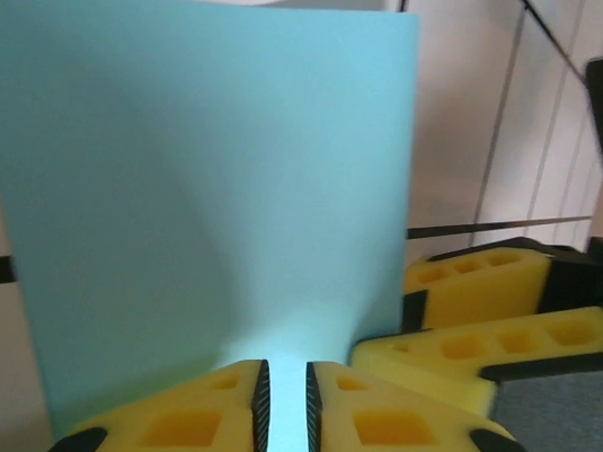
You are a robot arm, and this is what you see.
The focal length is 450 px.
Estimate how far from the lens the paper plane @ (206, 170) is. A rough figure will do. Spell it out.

eighty-three millimetres

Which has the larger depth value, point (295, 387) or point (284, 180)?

point (295, 387)

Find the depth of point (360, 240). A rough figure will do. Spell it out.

one hundred twenty millimetres

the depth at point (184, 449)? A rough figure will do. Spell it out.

sixty millimetres

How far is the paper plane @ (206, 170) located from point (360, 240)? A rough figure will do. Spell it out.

fifty-one millimetres

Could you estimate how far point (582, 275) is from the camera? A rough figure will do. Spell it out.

one hundred forty-two millimetres

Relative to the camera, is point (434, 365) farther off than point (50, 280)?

yes

